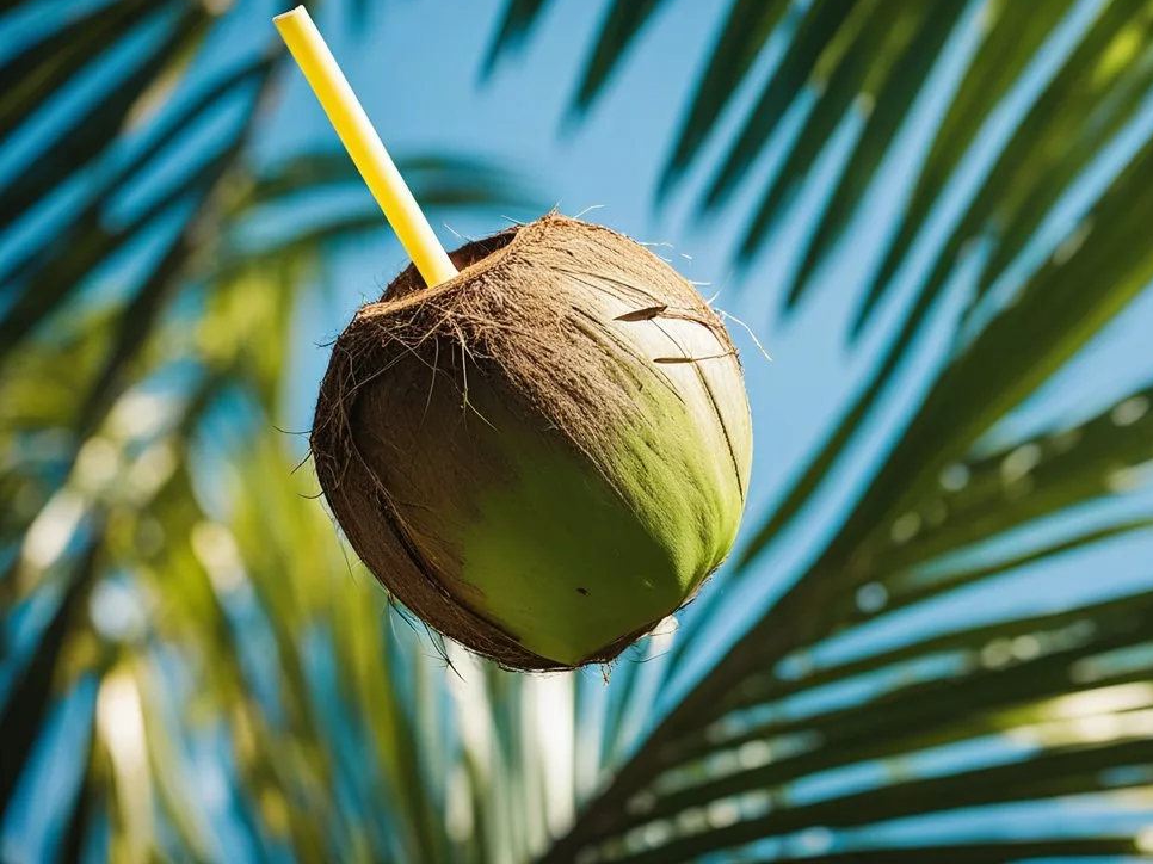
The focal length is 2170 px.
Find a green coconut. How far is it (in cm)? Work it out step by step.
Pixel: (538, 442)
Opposite edges: (538, 220), (538, 668)
Size in the image = 668 - 220 = 448 px
Actual size ≈ 14.1 cm
Depth = focal length · actual size / size in the image = 2170 · 14.1 / 448 = 68.3 cm
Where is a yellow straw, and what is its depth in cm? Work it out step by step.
Pixel: (363, 146)
Opposite edges: (284, 12), (442, 279)
Size in the image = √((442 - 284)² + (279 - 12)²) = 310 px
Actual size ≈ 9.5 cm
Depth = focal length · actual size / size in the image = 2170 · 9.5 / 310 = 66.5 cm
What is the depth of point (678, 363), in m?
0.690
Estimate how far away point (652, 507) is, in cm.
65.9
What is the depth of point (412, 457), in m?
0.677
